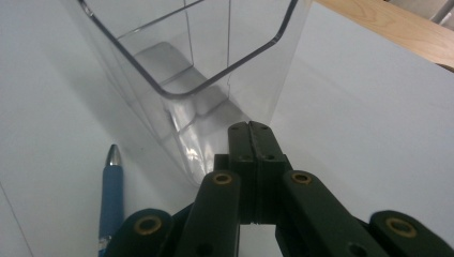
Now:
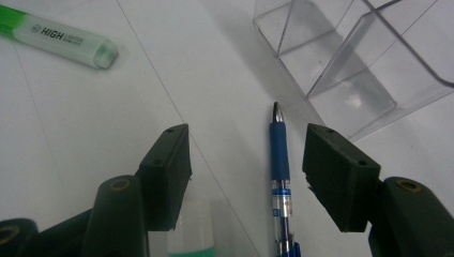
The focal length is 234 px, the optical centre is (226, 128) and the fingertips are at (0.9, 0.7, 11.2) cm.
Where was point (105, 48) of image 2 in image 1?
out of view
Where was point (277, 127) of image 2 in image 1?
[108, 172]
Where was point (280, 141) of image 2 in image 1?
[110, 188]
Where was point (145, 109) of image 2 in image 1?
out of view
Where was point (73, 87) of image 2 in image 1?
out of view
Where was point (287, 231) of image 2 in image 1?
out of view
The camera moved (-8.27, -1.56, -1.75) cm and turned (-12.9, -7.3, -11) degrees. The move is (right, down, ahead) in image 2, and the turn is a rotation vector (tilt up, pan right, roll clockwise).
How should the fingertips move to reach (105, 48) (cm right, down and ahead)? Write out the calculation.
In image 1: out of view, so can't triangulate
Estimated depth ~ 17.6 cm
Right of the camera = (x - centre x) * depth / focal length = (105 - 226) * 17.6 / 234 = -9.1 cm
Down from the camera = (y - centre y) * depth / focal length = (48 - 128) * 17.6 / 234 = -6.0 cm
From the fingertips = (right, down, depth) - fingertips = (-9.1, -6.0, 17.6) - (0.9, 0.7, 11.2) = (-10.0, -6.7, 6.4) cm
If I closed now, would that point be between the fingertips? no
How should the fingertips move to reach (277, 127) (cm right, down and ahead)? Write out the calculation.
In image 1: (108, 172)
Lens distortion: small
With the camera's turn undone = (108, 172) rotated by (12.9, 7.3, 11) degrees = (143, 99)
Shift in x = 143 - 277 = -134 px
Pixels from centre = 143 - 226 = -83 px
Depth = (focal length * move right - pixels from centre * move ahead) / shift = (234 * (-8.27) - (-83) * (-1.75)) / (-134) = (-1935.18 - 145.25) / (-134) = -2080.43 / (-134) = 15.5 cm
Right of the camera = (x - centre x) * depth / focal length = (277 - 226) * 15.5 / 234 = 3.4 cm
Down from the camera = (y - centre y) * depth / focal length = (127 - 128) * 15.5 / 234 = -0.1 cm
From the fingertips = (right, down, depth) - fingertips = (3.4, -0.1, 15.5) - (0.9, 0.7, 11.2) = (2.5, -0.8, 4.3) cm
If I closed now, would that point be between the fingertips? no
